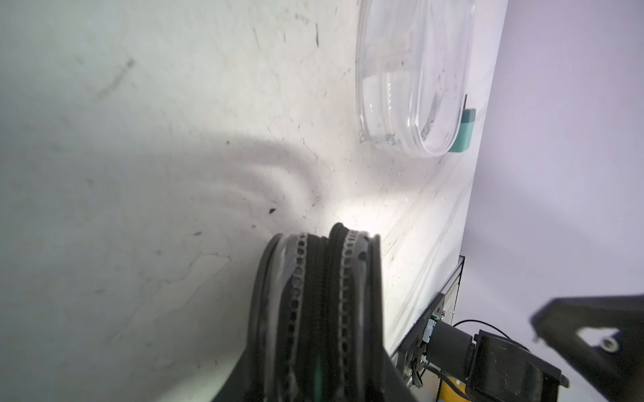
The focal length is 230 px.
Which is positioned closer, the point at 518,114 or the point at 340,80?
the point at 340,80

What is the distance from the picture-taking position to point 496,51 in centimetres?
46.8

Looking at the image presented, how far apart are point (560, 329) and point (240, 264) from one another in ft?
0.425

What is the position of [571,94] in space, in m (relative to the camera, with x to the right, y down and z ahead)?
(0.516, -0.197, 0.458)

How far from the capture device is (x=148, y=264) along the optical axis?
71mm

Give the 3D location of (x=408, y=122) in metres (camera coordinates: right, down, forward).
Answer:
(0.049, -0.038, 0.121)

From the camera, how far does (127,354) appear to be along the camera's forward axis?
7.2cm

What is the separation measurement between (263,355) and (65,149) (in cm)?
6.8

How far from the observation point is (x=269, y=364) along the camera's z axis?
59 mm

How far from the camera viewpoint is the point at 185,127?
0.236 feet

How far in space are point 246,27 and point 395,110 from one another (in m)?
0.080

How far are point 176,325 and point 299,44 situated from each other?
116 mm

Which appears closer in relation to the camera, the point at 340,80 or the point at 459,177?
the point at 340,80

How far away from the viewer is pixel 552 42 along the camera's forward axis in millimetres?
468

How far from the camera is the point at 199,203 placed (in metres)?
0.079

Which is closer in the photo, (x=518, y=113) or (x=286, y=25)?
(x=286, y=25)

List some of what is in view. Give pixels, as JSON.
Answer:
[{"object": "teal adapter", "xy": [465, 131]}]

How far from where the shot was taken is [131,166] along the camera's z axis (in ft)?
0.210
